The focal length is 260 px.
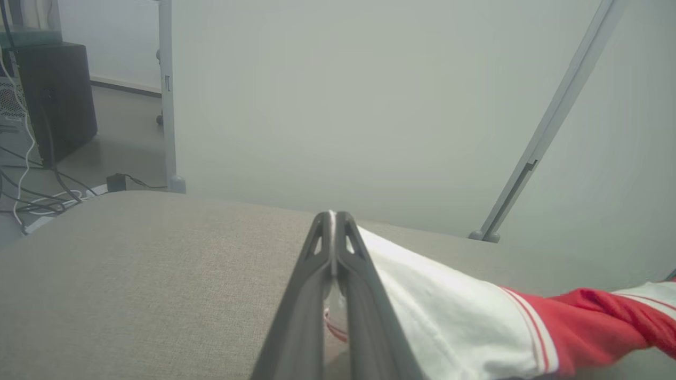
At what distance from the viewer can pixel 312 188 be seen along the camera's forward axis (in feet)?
2.515

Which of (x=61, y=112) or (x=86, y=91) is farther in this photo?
(x=86, y=91)

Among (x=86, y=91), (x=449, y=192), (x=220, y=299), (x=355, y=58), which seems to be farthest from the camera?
(x=86, y=91)

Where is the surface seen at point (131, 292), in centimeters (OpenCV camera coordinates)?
(-20.6, 10.2, 25.0)

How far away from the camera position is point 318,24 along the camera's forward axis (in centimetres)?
58.9

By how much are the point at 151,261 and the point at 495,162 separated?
821 mm

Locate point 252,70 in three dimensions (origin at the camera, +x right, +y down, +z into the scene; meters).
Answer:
(-0.200, -0.283, 0.625)

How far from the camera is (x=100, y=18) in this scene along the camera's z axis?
2.201 m

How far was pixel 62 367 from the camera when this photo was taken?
180 mm

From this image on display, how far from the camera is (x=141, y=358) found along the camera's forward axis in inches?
7.83

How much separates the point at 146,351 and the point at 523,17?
87.7 cm

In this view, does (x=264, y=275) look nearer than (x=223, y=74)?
Yes

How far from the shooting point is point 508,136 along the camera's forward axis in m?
0.715

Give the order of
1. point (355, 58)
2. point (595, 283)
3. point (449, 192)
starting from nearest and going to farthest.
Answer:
point (595, 283), point (355, 58), point (449, 192)

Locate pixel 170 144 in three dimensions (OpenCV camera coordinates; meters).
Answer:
(-0.446, -0.123, 0.698)

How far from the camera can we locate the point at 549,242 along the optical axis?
0.883 m

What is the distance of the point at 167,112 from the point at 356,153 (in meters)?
0.499

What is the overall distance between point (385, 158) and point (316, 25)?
35.7 cm

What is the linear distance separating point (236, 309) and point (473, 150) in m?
0.711

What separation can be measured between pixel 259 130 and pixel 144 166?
3.156 ft

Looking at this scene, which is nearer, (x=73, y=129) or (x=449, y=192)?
(x=449, y=192)

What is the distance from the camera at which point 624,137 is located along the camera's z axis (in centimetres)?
71.8

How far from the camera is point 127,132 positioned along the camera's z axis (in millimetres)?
1580
